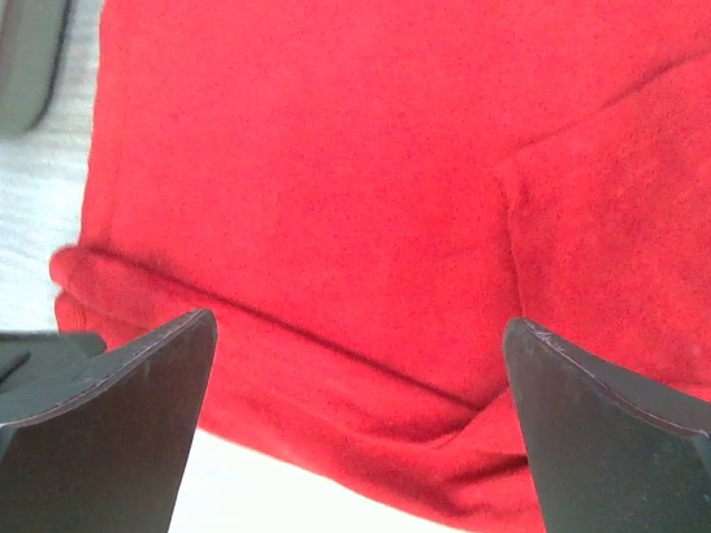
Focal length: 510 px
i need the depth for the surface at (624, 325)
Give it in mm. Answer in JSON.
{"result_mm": 232}
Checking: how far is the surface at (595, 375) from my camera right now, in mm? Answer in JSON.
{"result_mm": 95}
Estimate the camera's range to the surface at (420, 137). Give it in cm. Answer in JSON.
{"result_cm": 28.0}
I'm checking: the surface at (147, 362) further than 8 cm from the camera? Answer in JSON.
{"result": true}
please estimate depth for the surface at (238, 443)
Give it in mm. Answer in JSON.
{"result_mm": 329}
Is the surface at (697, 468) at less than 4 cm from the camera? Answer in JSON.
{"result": false}
